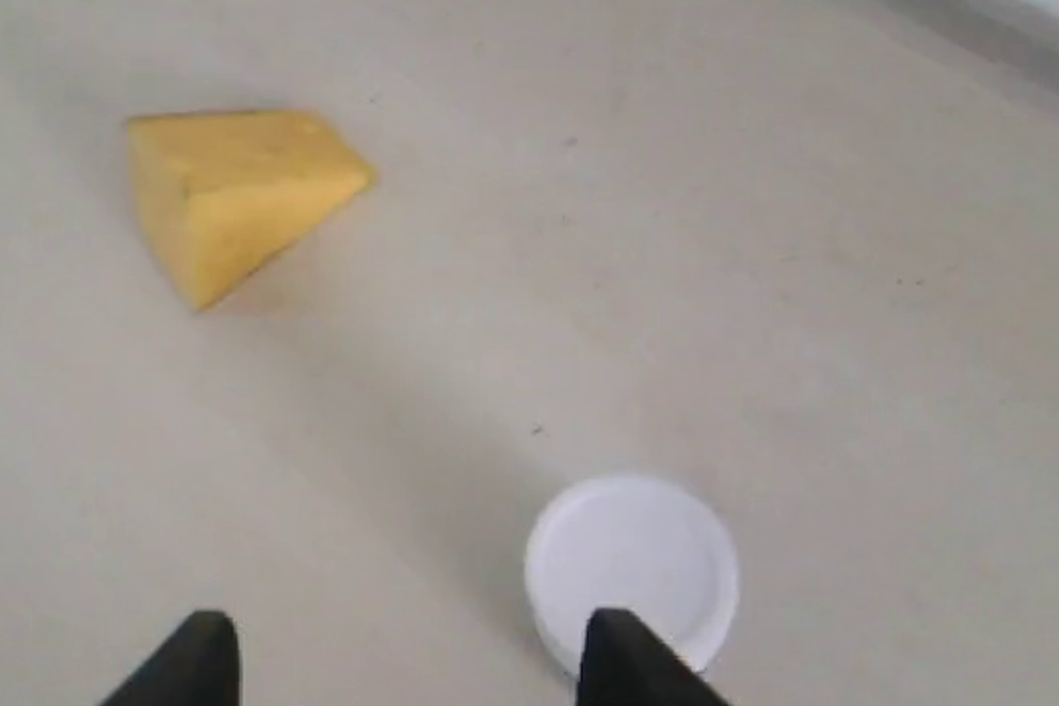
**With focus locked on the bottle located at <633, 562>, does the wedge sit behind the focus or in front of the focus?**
Behind the focus

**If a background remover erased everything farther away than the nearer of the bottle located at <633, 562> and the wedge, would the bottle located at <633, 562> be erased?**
No

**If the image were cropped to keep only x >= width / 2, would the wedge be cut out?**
Yes

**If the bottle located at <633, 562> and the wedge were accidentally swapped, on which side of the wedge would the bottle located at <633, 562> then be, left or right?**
Left

